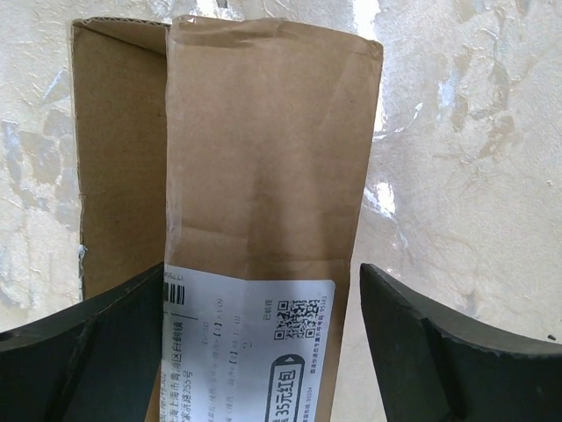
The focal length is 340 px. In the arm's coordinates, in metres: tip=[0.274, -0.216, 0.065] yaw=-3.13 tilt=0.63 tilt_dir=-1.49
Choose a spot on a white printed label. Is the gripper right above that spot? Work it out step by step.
White printed label: pixel (244, 349)
Going straight down, the gripper lands at: (267, 270)
Gap right in the picture ≈ -0.004 m
Gap up in the picture ≈ -0.013 m
Picture right, in the arm's axes = (cos(yaw), sin(yaw)) = (cos(-3.13), sin(-3.13)) = (-1.000, -0.012)
Picture up, in the arm's axes = (-sin(yaw), cos(yaw)) = (0.012, -1.000)
Move = gap right * picture right + gap up * picture up = -0.004 * (-1.000, -0.012) + (-0.013) * (0.012, -1.000) = (0.004, 0.013) m
New position = tip + move = (0.274, -0.216) + (0.004, 0.013) = (0.278, -0.203) m
Distance to move = sqrt(0.004^2 + 0.013^2) = 0.014 m
Lined up (within 0.02 m)? 0.014 < 0.02, so yes
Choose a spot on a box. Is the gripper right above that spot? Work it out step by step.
Box: pixel (119, 69)
Going straight down, the gripper lands at: (267, 270)
Gap right in the picture ≈ -0.054 m
Gap up in the picture ≈ 0.080 m
Picture right, in the arm's axes = (cos(yaw), sin(yaw)) = (cos(-3.13), sin(-3.13)) = (-1.000, -0.012)
Picture up, in the arm's axes = (-sin(yaw), cos(yaw)) = (0.012, -1.000)
Move = gap right * picture right + gap up * picture up = -0.054 * (-1.000, -0.012) + 0.080 * (0.012, -1.000) = (0.055, -0.079) m
New position = tip + move = (0.274, -0.216) + (0.055, -0.079) = (0.329, -0.295) m
Distance to move = sqrt(0.055^2 + (-0.079)^2) = 0.096 m
Lined up (within 0.02 m)? 0.096 >= 0.02, so no
